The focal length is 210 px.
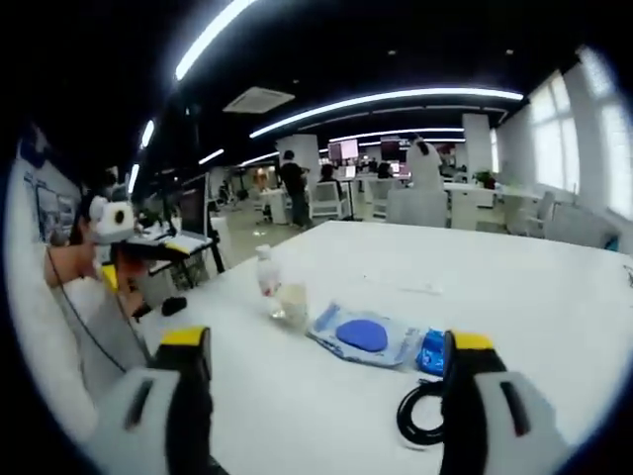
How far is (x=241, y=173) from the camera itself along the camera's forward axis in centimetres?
554.9

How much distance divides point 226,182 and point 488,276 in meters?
6.37

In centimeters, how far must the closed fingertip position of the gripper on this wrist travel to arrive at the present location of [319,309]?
39.1

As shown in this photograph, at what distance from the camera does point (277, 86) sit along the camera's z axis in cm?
251.4

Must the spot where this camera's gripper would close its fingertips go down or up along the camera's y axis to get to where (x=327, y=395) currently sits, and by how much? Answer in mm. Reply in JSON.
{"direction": "down", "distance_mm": 193}

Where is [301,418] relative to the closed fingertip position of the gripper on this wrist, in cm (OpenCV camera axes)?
(-4.8, 21.2, 10.0)

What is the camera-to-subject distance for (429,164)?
2.24 m

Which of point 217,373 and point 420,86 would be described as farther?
point 420,86

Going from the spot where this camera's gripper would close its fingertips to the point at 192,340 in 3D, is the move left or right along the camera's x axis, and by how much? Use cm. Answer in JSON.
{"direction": "left", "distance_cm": 7.4}

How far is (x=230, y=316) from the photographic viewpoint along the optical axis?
0.49 m

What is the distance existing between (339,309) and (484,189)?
3.14m

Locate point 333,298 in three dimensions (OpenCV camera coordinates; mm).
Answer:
(23, 152, 541)

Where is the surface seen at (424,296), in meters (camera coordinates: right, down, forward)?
(0.258, 0.142, 0.483)

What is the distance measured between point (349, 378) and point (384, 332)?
0.12 m

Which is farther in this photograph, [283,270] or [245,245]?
[245,245]

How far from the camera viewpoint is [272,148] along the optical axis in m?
5.38

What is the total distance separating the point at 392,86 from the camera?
9.345 feet

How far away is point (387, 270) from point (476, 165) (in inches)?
214.93

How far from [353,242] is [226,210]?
5.71m

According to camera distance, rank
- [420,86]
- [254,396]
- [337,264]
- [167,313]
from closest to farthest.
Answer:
[254,396]
[167,313]
[337,264]
[420,86]

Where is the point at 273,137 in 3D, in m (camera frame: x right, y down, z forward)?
(-1.498, -3.019, 5.327)

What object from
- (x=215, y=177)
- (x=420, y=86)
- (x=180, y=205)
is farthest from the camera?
(x=215, y=177)

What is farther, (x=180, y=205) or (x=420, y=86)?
(x=420, y=86)

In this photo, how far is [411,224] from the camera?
53.27 inches

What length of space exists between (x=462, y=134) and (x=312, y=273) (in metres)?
6.16

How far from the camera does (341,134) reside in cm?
550.2

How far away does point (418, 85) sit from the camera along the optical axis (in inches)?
103.17
